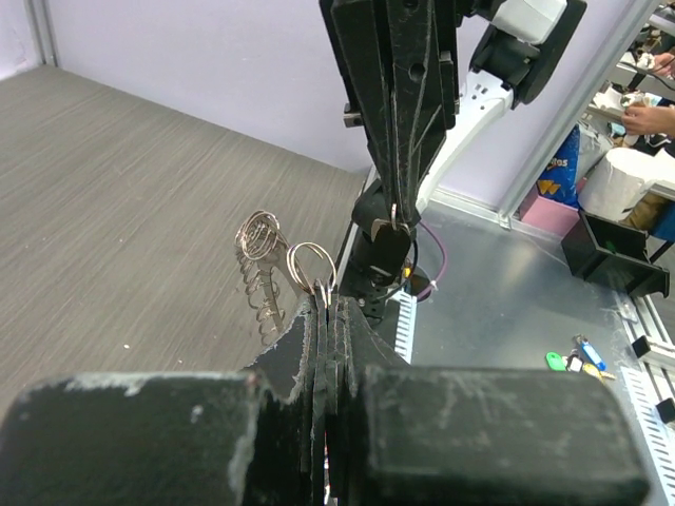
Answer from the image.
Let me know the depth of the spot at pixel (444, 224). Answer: 31.2 inches
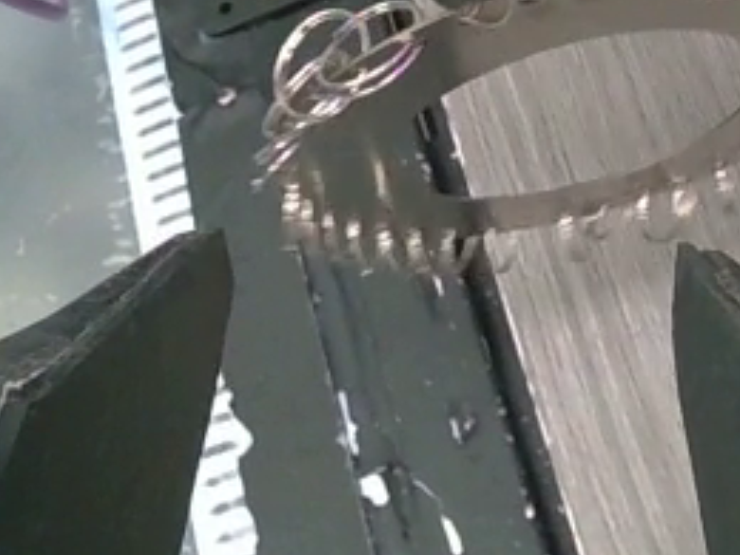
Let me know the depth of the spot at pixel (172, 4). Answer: 19.7 inches
